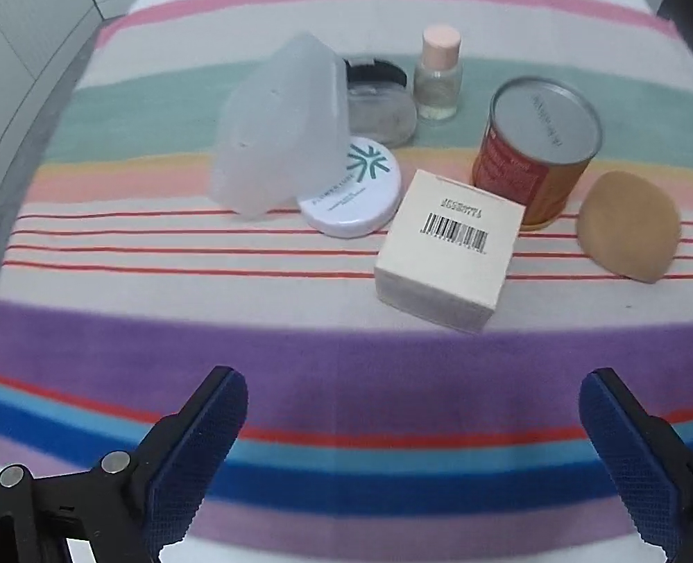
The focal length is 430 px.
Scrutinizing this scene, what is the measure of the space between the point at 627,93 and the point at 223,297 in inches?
11.94

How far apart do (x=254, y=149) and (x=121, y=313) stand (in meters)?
0.119

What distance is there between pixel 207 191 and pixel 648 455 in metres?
0.243

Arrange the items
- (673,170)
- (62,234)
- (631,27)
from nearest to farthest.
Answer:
(673,170), (62,234), (631,27)

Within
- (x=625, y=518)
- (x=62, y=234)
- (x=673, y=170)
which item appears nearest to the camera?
(x=625, y=518)

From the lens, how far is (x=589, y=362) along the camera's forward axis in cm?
18.2

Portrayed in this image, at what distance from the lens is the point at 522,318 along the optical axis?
0.195 meters

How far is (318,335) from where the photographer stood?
204 mm

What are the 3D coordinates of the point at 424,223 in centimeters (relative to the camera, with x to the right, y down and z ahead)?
(3.1, -2.3, 16.9)

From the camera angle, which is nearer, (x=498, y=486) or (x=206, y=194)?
(x=498, y=486)

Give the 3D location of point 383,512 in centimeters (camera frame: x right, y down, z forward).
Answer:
(1.3, 10.5, 17.2)

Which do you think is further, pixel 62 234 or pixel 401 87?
pixel 62 234

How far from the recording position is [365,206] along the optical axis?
20.9cm

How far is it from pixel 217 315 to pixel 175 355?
3.2 centimetres

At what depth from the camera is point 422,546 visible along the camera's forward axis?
0.164 meters

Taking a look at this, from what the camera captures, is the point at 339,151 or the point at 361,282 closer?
the point at 339,151

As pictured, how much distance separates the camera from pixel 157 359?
0.208 m

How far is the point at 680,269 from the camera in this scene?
191 mm

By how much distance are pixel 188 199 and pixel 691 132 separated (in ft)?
1.154

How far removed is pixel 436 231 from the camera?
0.167 m

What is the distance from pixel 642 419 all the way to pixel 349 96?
204mm

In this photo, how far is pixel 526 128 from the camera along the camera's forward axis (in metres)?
0.166

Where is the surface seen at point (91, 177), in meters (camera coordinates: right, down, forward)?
(-0.185, -0.069, 0.258)
